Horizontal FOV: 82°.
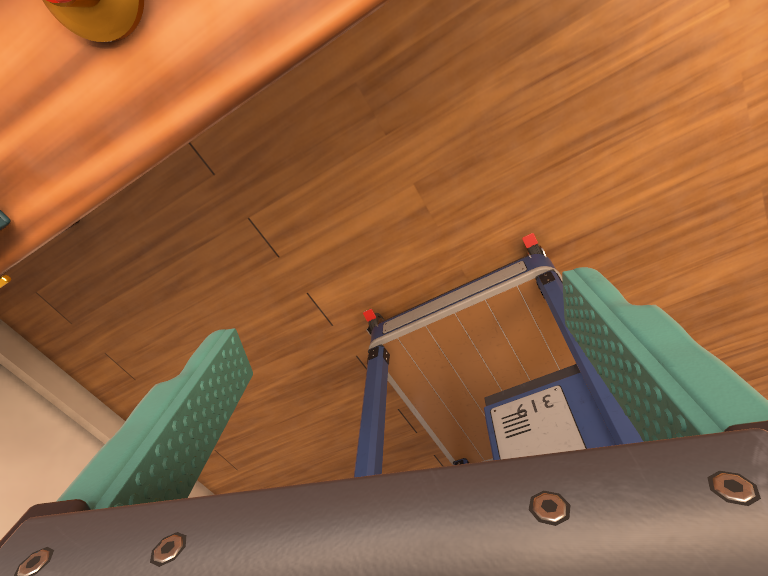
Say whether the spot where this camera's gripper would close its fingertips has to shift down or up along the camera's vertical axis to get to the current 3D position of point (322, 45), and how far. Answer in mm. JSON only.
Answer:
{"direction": "up", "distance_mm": 203}

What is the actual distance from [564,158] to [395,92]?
0.449m

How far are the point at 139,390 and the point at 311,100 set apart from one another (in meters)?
1.212

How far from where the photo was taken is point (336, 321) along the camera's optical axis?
4.592ft

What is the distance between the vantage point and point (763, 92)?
100.7 cm

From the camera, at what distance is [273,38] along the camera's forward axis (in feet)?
1.106

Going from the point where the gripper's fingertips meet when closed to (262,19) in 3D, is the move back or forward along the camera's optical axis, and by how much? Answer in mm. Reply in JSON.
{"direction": "forward", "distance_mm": 179}

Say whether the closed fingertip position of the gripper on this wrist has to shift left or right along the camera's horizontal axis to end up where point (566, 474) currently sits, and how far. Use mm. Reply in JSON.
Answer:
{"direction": "right", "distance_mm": 19}

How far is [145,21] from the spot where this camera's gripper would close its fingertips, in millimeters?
338

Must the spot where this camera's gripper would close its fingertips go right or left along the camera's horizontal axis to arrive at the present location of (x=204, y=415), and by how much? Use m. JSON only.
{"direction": "left", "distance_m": 0.056}

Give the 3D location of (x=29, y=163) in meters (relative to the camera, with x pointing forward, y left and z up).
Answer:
(0.398, 0.318, 0.112)

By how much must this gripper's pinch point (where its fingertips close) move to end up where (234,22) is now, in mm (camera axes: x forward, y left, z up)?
(181, 117, 212)

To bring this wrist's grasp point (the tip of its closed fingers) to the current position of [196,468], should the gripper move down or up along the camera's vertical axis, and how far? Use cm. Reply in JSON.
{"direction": "down", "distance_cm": 3.5}

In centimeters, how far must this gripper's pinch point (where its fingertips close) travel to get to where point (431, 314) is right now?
104.3

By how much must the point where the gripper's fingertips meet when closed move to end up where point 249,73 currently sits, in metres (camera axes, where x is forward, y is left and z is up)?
(0.199, 0.111, 0.183)

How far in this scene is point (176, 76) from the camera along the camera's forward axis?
354 millimetres

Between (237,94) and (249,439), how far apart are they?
5.228 ft

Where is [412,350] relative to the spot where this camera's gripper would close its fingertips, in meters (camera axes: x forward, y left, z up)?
(1.087, -0.075, -0.162)

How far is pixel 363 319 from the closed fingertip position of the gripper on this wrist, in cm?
124.3

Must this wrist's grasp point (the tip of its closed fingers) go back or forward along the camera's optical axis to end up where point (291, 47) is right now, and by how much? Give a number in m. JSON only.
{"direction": "forward", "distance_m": 0.188}
